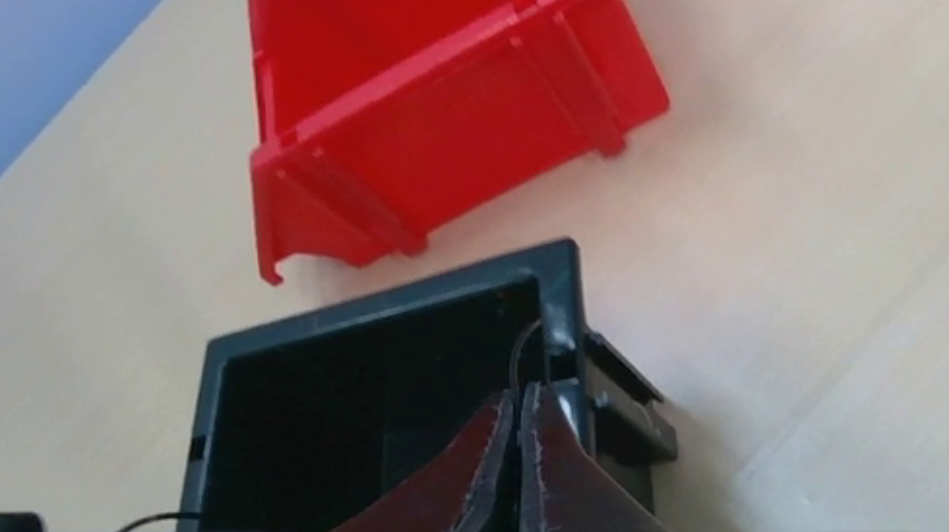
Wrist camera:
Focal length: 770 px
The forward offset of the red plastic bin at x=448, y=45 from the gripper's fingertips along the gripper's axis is 13.0 centimetres.
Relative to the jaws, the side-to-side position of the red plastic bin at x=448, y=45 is 2.5 centimetres left.
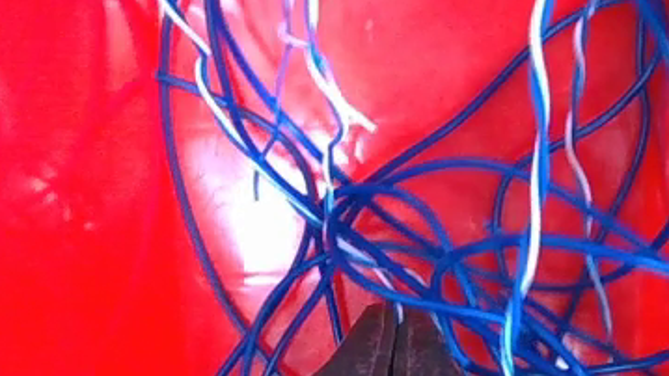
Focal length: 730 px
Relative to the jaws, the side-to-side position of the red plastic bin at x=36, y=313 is 5.5 centimetres left.
